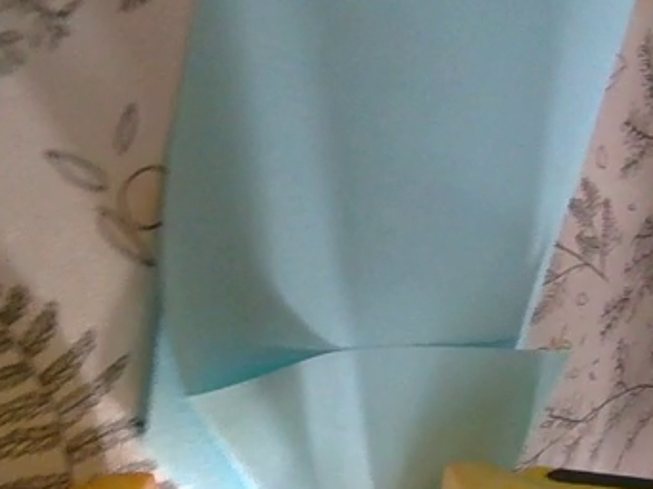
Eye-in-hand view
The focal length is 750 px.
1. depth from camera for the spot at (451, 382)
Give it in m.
0.142 m
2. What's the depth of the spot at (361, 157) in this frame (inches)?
4.2 in
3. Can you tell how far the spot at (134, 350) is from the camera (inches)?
3.4 in
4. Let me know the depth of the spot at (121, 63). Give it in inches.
2.9 in
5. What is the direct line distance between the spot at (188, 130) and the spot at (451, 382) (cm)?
8.1 cm
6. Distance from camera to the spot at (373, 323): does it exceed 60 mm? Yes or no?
yes
